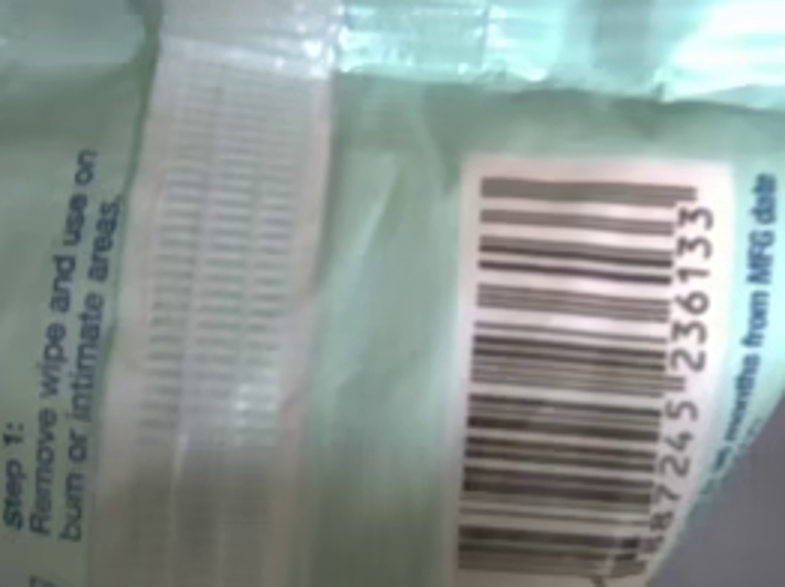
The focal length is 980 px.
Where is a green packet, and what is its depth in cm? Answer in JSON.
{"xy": [337, 217], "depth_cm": 7.0}
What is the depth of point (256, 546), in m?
0.07
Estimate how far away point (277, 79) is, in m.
0.08
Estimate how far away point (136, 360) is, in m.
0.07
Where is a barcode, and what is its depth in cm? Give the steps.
Position in the image: (597, 244)
Edge pixels: (589, 581), (598, 162)
Span in pixels = √((598 - 589)² + (581 - 162)²) = 419 px
True span ≈ 3.0 cm
Distance from the camera = focal length × true span / span in pixels = 980 × 3.0 / 419 = 7.0 cm
